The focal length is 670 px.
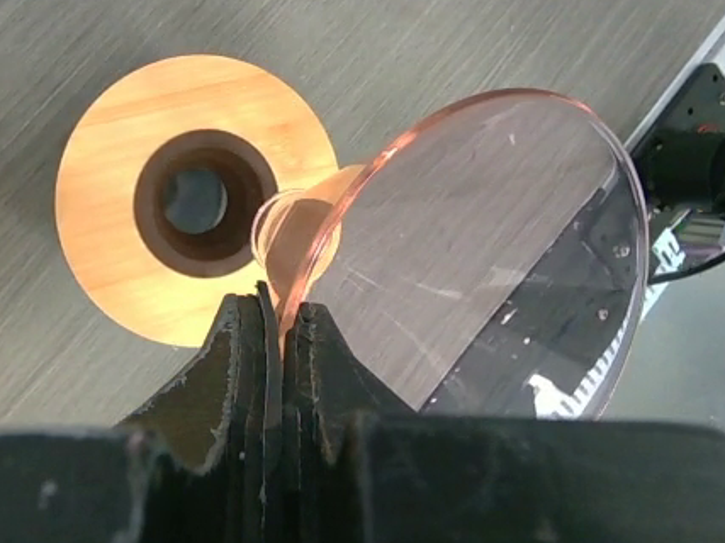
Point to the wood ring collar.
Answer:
[97, 226]

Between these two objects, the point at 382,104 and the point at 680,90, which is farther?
the point at 680,90

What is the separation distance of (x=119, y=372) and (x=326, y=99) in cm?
22.0

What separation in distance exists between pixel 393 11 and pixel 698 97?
11.83 inches

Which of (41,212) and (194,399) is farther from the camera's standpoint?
(41,212)

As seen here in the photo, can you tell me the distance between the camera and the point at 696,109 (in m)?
0.589

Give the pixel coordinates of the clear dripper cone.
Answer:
(496,243)

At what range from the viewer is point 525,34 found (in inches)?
19.86

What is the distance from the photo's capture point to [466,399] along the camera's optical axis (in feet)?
0.608

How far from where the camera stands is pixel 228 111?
26.4cm

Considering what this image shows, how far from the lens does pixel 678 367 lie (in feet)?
2.106

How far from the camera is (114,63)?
37.0 centimetres

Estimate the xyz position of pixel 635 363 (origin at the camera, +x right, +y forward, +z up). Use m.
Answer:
(0.238, 0.615, -0.080)

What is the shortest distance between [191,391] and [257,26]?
0.364 meters

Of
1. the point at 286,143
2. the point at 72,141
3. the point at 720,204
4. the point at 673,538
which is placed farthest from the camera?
the point at 720,204

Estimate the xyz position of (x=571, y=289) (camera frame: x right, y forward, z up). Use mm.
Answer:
(56, 186, -5)

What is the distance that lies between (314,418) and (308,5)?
1.284 feet

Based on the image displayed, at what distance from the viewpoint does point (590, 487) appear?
0.112 feet

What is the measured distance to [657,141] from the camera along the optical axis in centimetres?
56.7
